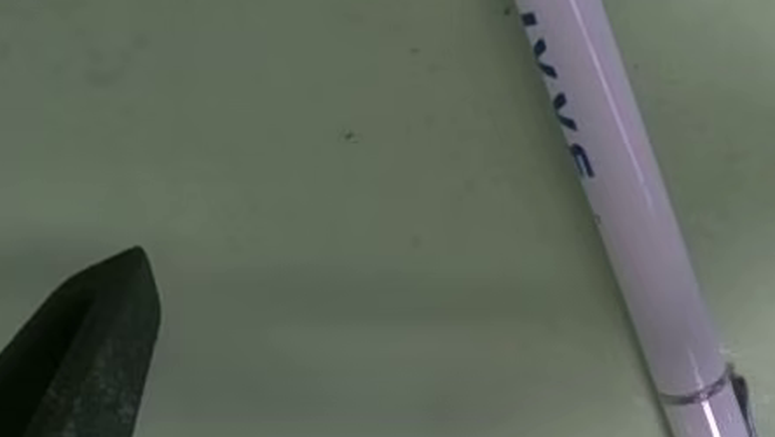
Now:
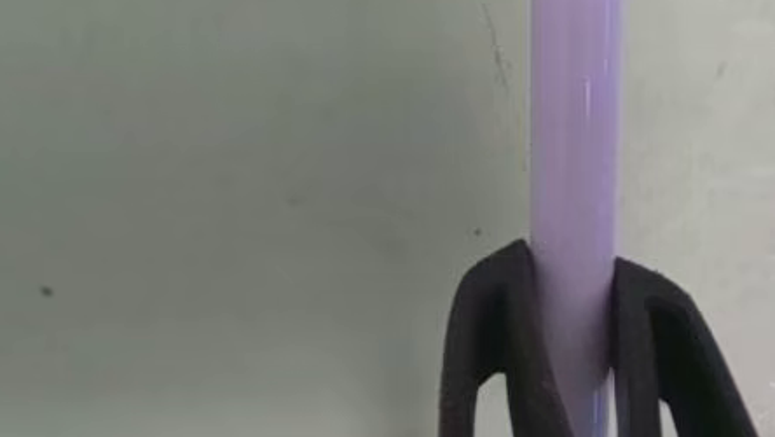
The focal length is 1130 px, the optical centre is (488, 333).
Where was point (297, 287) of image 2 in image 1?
[104, 197]
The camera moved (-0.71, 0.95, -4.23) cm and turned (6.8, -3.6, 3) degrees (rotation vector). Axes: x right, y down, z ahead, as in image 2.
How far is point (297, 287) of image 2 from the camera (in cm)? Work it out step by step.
Same point in image 1: (104, 197)
Lens distortion: small
Without the rotation = (104, 197) rotated by (-6.8, 3.6, -3) degrees = (181, 351)
Shift in x = 181 − 297 = -116 px
Pixels from centre = 181 − 488 = -307 px
Depth = (focal length × move right − pixels from centre × move ahead) ÷ shift = (1130 × (-0.71) − (-307) × (-4.23)) ÷ (-116) = (-802.3 − 1298.61) ÷ (-116) = -2100.91 ÷ (-116) = 18.1 cm
